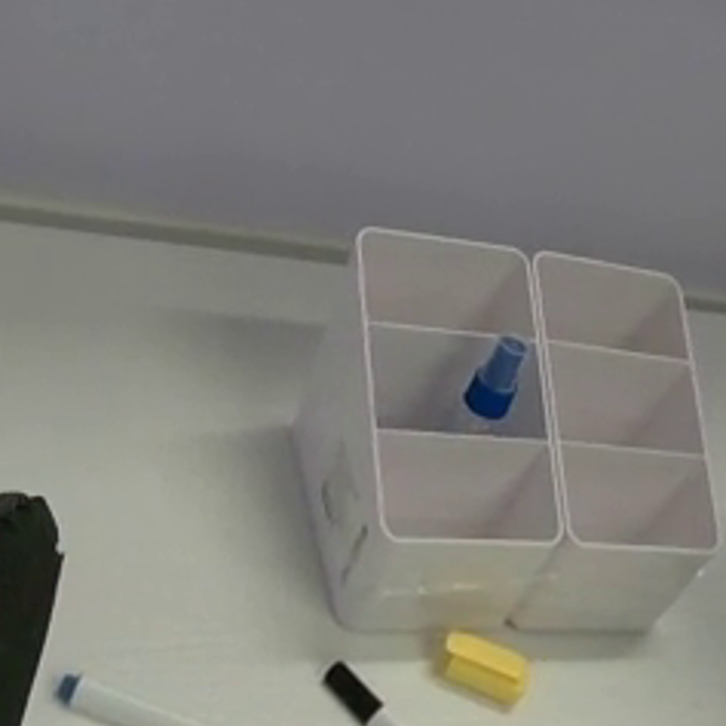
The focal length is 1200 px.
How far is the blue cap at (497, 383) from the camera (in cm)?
59.3
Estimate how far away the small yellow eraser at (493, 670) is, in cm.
56.6
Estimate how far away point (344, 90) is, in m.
0.762
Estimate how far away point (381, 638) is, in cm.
57.3
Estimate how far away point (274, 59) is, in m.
0.733
